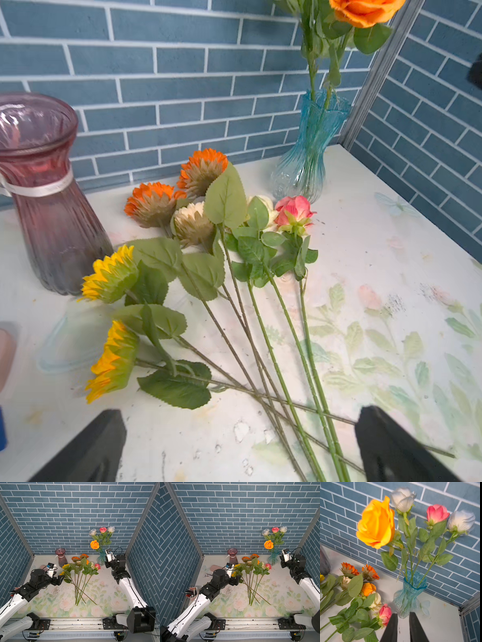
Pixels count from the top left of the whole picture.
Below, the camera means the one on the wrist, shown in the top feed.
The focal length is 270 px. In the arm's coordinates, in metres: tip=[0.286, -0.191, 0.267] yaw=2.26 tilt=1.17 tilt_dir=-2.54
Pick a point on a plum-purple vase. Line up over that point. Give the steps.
Plum-purple vase: pixel (49, 217)
Going straight down, the gripper lands at: (192, 469)
Error right in the image ≈ -0.185 m
Error up in the image ≈ 0.199 m
Image right, in the arm's axes = (cos(yaw), sin(yaw)) = (cos(2.26), sin(2.26)) = (-0.636, 0.772)
Image up, in the arm's axes = (-sin(yaw), cos(yaw)) = (-0.772, -0.636)
Move = error right · image right + error up · image up = -0.185 · (-0.636, 0.772) + 0.199 · (-0.772, -0.636) = (-0.036, -0.269) m
Target = tip + move = (0.286, -0.191) + (-0.036, -0.269) = (0.250, -0.460) m
Length of the move = √((-0.036)² + (-0.269)²) = 0.271 m
Lined up before the move (within 0.02 m)? 0.271 ≥ 0.02, so no
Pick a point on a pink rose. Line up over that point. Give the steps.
Pink rose: pixel (295, 210)
Going straight down, the gripper lands at: (192, 469)
Error right in the image ≈ 0.143 m
Error up in the image ≈ 0.356 m
Image right, in the arm's axes = (cos(yaw), sin(yaw)) = (cos(2.26), sin(2.26)) = (-0.636, 0.772)
Image up, in the arm's axes = (-sin(yaw), cos(yaw)) = (-0.772, -0.636)
Move = error right · image right + error up · image up = 0.143 · (-0.636, 0.772) + 0.356 · (-0.772, -0.636) = (-0.366, -0.116) m
Target = tip + move = (0.286, -0.191) + (-0.366, -0.116) = (-0.080, -0.307) m
Length of the move = √((-0.366)² + (-0.116)²) = 0.384 m
Lined up before the move (within 0.02 m)? 0.384 ≥ 0.02, so no
